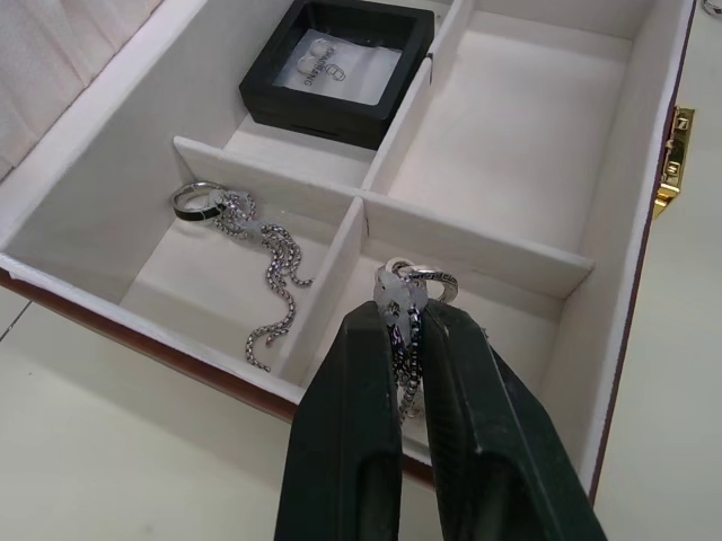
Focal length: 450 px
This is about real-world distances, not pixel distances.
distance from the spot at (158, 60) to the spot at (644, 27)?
203 millimeters
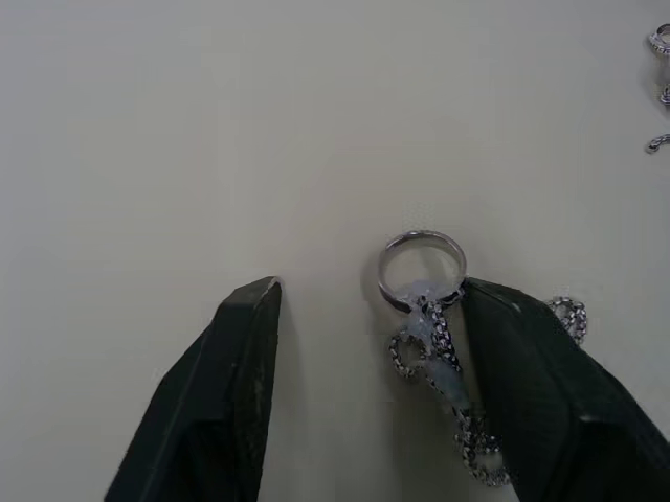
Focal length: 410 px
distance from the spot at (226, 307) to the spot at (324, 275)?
42 millimeters
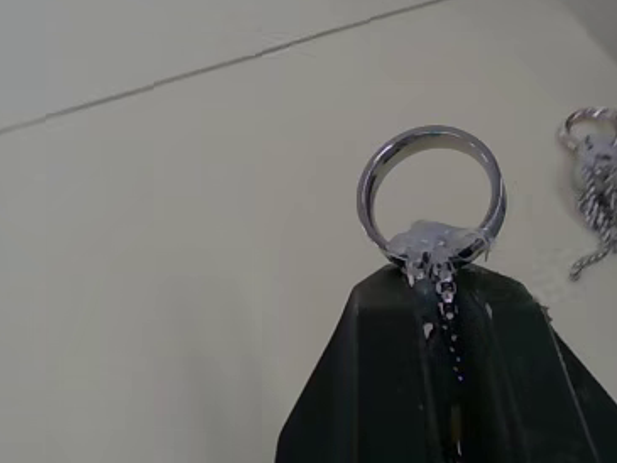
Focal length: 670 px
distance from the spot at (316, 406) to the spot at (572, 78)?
202 millimeters
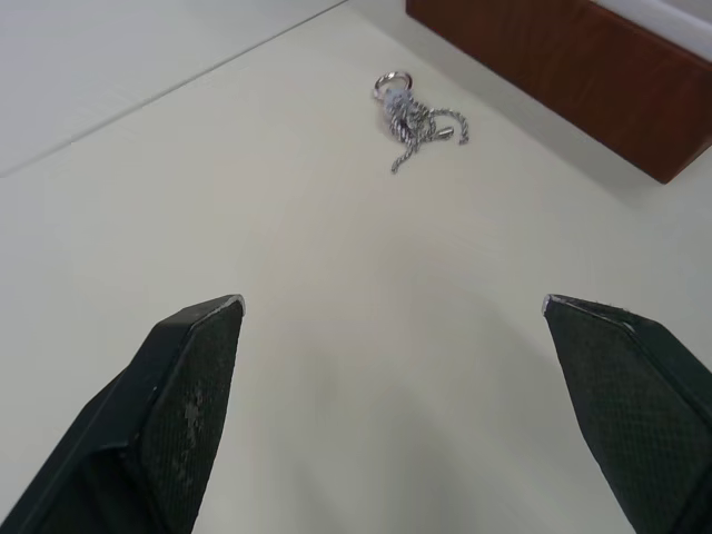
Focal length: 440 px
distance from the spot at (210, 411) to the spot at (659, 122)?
198 millimeters
